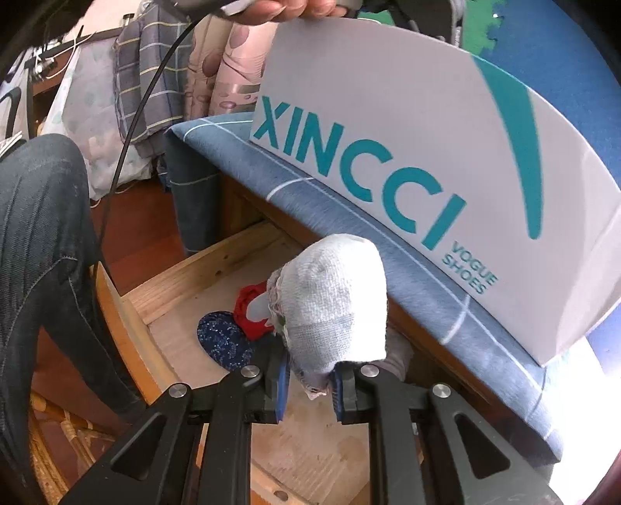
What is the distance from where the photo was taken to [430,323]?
0.379 feet

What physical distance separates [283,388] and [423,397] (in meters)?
0.049

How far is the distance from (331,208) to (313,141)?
47 mm

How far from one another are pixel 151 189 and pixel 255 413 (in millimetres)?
1108

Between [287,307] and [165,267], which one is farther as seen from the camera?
[165,267]

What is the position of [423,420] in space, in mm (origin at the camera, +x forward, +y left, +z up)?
(62, -39, -53)

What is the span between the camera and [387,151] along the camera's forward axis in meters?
0.116

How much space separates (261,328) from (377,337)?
0.693 ft

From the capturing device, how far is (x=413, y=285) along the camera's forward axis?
12.5 cm

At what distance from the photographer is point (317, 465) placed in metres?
0.210

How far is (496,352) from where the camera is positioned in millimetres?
105

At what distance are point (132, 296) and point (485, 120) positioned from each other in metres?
0.342

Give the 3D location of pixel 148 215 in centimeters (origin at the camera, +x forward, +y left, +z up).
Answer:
(75.4, 61.8, 18.9)

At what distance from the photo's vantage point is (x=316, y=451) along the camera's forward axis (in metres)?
0.223

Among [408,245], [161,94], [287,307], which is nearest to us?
[287,307]

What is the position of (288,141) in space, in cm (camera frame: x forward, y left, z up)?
(15.7, 1.5, 8.9)

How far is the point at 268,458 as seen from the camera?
0.206 m

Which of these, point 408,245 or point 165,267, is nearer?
point 408,245

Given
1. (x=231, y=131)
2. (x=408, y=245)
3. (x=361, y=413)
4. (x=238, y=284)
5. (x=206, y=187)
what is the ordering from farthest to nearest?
(x=238, y=284) → (x=206, y=187) → (x=231, y=131) → (x=408, y=245) → (x=361, y=413)

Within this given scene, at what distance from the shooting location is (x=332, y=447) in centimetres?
23.0

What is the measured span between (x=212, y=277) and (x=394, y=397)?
1.028 ft

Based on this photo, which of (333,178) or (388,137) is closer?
(388,137)

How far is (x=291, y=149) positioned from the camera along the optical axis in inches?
6.28
